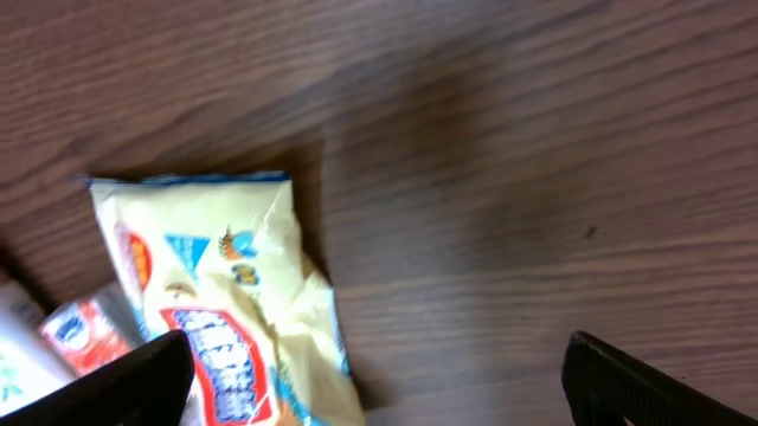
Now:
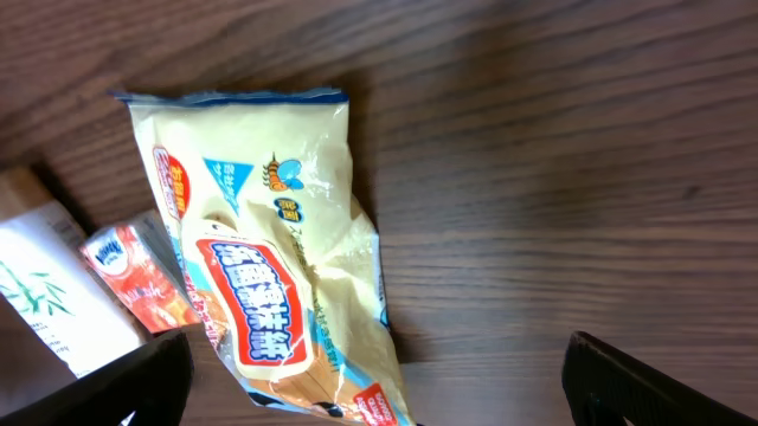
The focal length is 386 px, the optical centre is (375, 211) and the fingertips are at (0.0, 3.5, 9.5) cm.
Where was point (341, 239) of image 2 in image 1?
[297, 298]
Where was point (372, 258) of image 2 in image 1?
[328, 312]
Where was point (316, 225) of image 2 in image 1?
[272, 287]
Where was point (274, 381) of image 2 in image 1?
out of view
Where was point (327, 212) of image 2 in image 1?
[281, 275]
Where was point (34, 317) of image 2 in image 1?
out of view
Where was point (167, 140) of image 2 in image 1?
[129, 219]
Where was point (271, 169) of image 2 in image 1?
[227, 241]
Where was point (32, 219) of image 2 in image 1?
out of view
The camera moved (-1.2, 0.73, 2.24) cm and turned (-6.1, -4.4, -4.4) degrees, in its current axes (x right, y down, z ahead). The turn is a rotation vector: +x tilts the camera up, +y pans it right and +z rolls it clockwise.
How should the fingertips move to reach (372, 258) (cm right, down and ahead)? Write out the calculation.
Match in image 1: (328, 312)
Lens distortion: small
Without the rotation = (328, 312) rotated by (6.1, 4.4, 4.4) degrees = (353, 266)
Shift in x = 353 - 372 = -19 px
Pixels from centre = 353 - 375 = -22 px
Depth = (focal length × move right - pixels from centre × move ahead) / shift = (386 × (-1.2) - (-22) × 2.24) / (-19) = (-463.2 - (-49.28)) / (-19) = -413.92 / (-19) = 21.8 cm
Right of the camera = (x - centre x) × depth / focal length = (372 - 375) × 21.8 / 386 = -0.2 cm
Down from the camera = (y - centre y) × depth / focal length = (258 - 211) × 21.8 / 386 = 2.7 cm
From the fingertips = (right, down, depth) - fingertips = (-0.2, 2.7, 21.8) - (0.0, 3.5, 9.5) = (-0.2, -0.8, 12.3) cm
Between the fingers? no
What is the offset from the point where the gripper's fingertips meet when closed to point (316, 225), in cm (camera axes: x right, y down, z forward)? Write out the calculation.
Match in image 1: (272, 287)
Lens distortion: small, but the point shifts too little to triangulate reliably
Estimated depth ≈ 18.2 cm
Right of the camera = (x - centre x) × depth / focal length = (316 - 375) × 18.2 / 386 = -2.8 cm
Down from the camera = (y - centre y) × depth / focal length = (225 - 211) × 18.2 / 386 = 0.7 cm
From the fingertips = (right, down, depth) - fingertips = (-2.8, 0.7, 18.2) - (0.0, 3.5, 9.5) = (-2.8, -2.8, 8.7) cm
Between the fingers? no
